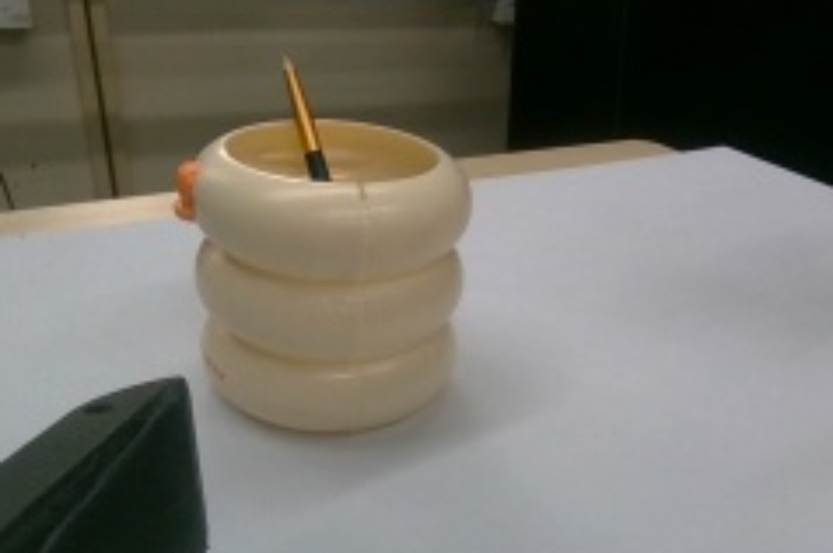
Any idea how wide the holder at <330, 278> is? 9.6 centimeters
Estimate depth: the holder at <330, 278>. 25.5 centimeters
